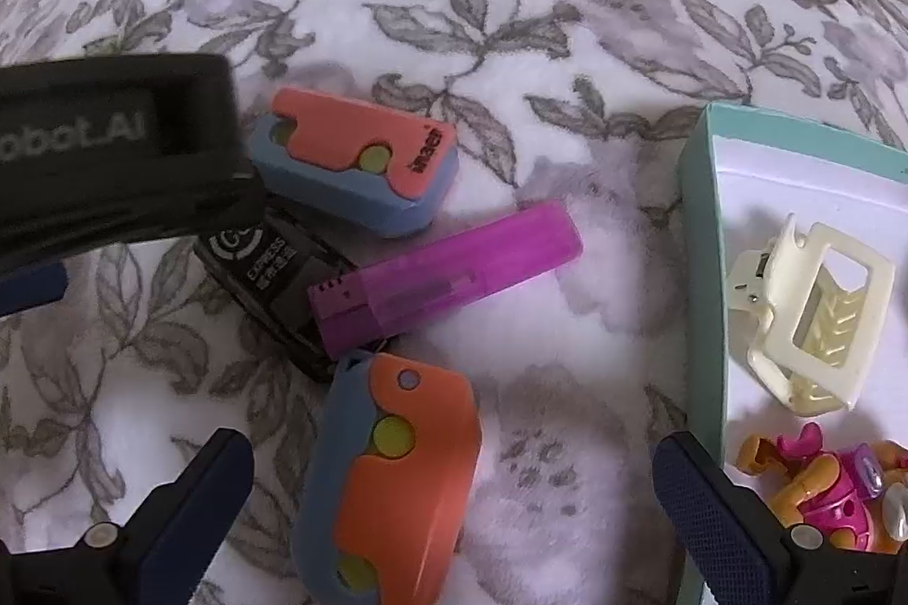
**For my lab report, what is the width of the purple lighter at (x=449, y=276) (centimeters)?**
2.0 centimeters

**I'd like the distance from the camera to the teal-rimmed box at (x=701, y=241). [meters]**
0.128 meters

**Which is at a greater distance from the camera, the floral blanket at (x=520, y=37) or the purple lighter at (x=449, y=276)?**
the floral blanket

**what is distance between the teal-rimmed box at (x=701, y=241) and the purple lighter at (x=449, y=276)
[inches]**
2.9 inches

